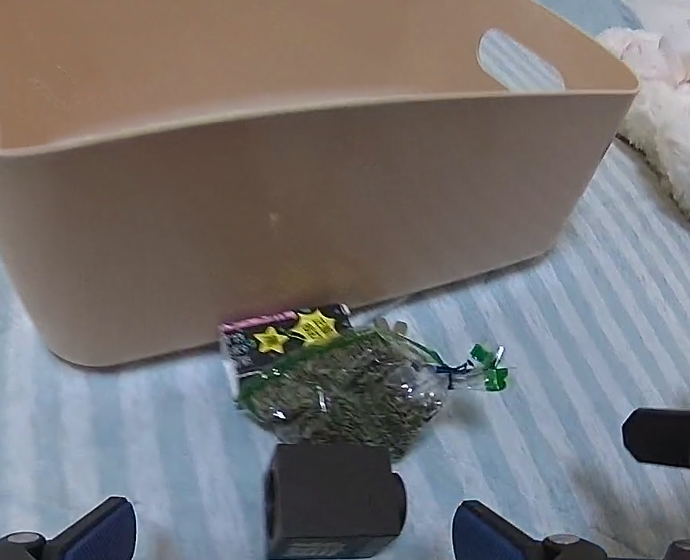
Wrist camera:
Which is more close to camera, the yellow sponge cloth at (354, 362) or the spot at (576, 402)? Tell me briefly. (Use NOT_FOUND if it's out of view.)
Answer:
NOT_FOUND
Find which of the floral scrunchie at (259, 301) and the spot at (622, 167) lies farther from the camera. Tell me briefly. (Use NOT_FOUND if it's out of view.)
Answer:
NOT_FOUND
Depth to the spot at (212, 17), please. [cm] Tell me briefly.
Answer:
Its depth is about 31.0 centimetres.
